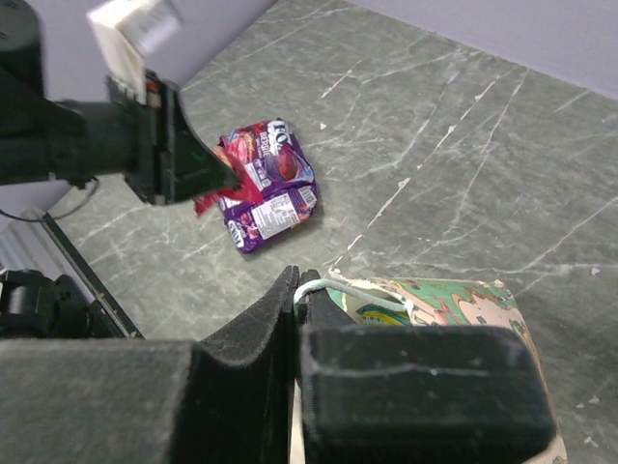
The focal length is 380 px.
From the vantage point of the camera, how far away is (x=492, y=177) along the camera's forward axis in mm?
534

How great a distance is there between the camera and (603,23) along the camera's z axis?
488 mm

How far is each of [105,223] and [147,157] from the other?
1.448 ft

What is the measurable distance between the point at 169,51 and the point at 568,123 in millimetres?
714

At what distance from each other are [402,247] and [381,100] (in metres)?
0.270

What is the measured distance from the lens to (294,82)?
27.62 inches

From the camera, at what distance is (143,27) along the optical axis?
0.820 feet

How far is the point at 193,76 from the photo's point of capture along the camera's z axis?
2.665 feet

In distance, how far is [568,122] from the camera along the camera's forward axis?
54.3 centimetres

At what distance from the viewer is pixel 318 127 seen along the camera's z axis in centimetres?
64.4

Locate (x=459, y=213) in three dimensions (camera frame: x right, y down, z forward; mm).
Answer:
(197, -22, 523)

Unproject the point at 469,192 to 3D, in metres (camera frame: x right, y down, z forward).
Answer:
(0.216, -0.051, 0.532)

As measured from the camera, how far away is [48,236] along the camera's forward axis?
2.210ft

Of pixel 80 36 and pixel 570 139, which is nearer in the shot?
pixel 570 139

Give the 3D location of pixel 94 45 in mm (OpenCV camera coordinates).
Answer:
(-380, -314, 643)

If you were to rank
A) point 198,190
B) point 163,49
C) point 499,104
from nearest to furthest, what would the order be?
1. point 198,190
2. point 499,104
3. point 163,49

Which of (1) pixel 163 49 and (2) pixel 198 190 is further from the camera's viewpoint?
(1) pixel 163 49

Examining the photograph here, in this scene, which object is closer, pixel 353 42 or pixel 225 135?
pixel 225 135

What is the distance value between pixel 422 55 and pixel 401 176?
25.0 cm

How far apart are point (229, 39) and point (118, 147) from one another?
0.651 meters

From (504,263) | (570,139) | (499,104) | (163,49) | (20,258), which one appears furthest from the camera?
(163,49)

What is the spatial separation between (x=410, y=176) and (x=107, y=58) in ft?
1.354

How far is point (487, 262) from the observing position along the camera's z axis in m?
0.486
